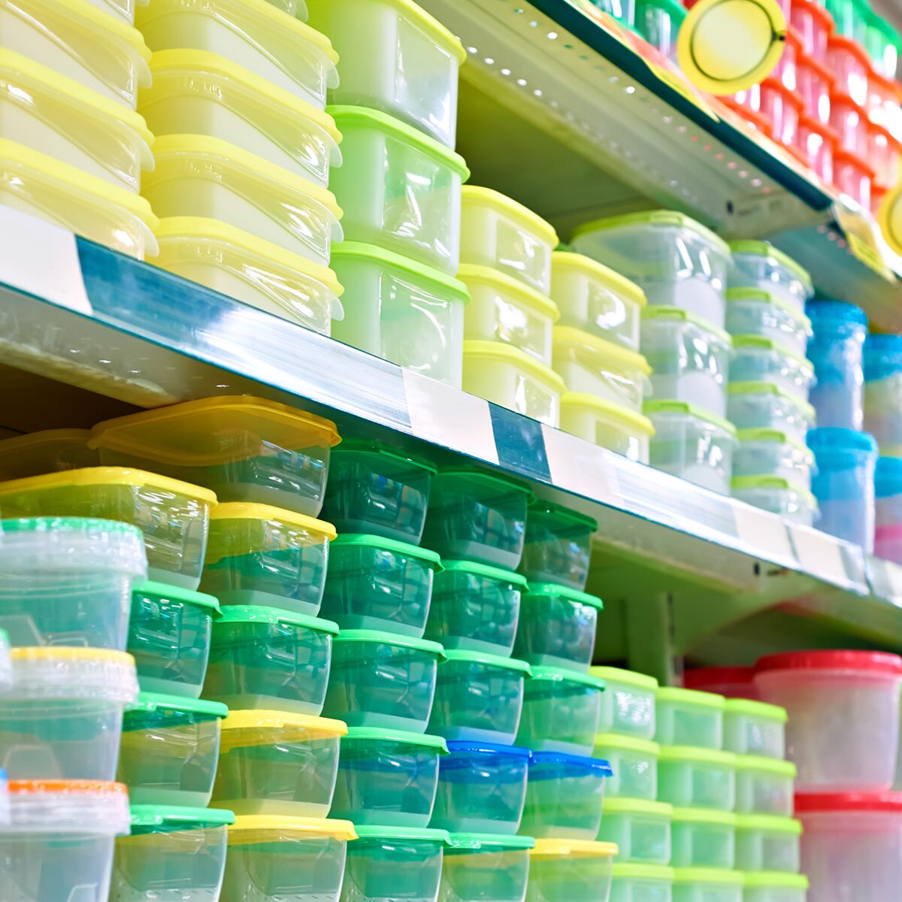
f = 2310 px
In camera coordinates, the square plastic container at 398,189 has a depth of 1.8 m.
